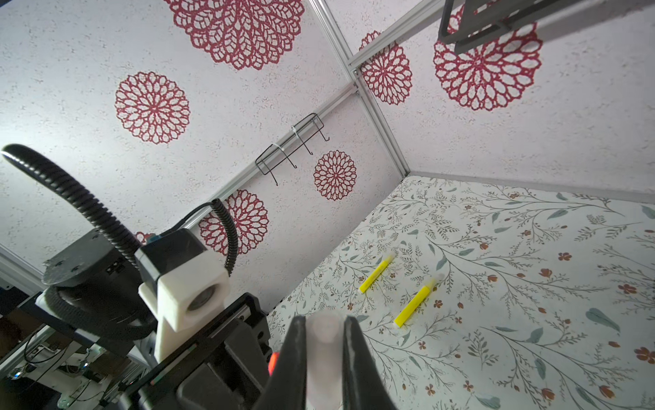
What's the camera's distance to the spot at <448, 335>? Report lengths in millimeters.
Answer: 392
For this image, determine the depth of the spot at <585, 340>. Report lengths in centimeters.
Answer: 29.5
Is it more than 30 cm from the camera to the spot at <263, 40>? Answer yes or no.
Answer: yes
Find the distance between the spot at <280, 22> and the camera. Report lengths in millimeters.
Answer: 693
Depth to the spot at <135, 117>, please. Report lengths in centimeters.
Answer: 60.2
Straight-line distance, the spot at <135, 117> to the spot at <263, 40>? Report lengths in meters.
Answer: 0.404
